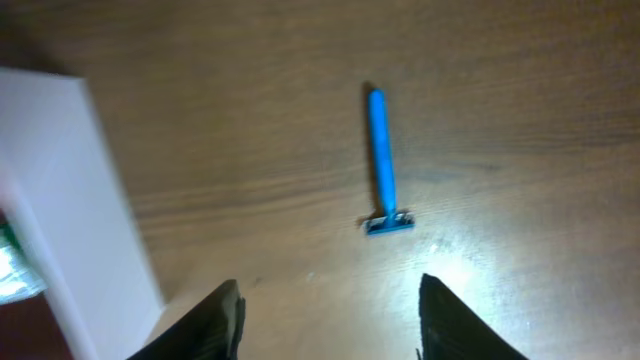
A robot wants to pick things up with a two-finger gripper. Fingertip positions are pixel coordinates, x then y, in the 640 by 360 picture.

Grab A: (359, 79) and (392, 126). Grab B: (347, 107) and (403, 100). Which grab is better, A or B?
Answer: B

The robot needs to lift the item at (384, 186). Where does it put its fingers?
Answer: [[361, 125], [393, 120]]

